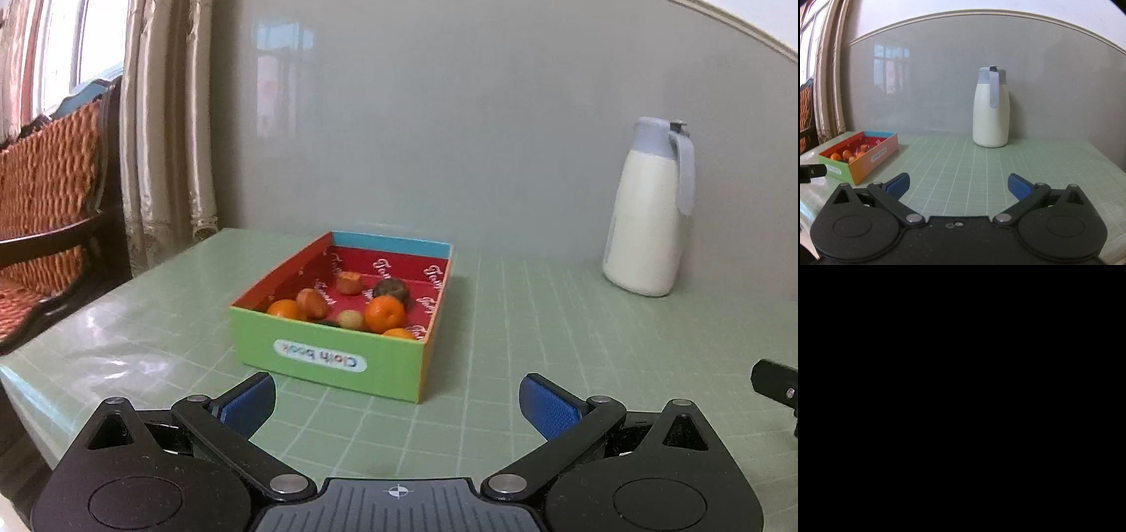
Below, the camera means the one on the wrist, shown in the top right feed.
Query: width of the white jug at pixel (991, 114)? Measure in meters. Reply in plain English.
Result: The width across the white jug at pixel (991, 114) works out to 0.122 m.
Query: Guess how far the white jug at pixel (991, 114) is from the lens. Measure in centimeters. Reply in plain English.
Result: The camera is separated from the white jug at pixel (991, 114) by 45.8 cm.
